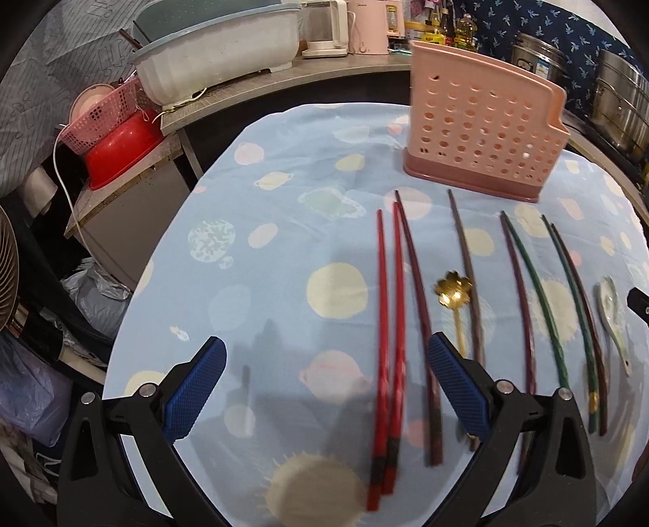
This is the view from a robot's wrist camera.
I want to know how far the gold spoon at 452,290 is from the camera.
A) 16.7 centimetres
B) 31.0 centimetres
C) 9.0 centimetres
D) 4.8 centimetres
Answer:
A
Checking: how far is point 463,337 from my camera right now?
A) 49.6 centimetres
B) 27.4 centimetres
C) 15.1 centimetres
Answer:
C
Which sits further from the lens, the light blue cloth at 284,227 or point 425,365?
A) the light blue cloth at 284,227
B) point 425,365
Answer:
A
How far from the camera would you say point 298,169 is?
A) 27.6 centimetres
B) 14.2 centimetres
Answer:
A
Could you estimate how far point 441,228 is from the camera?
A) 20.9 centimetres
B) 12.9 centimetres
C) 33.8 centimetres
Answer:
A
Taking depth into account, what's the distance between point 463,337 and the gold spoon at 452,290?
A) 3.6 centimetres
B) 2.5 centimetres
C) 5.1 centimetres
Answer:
A
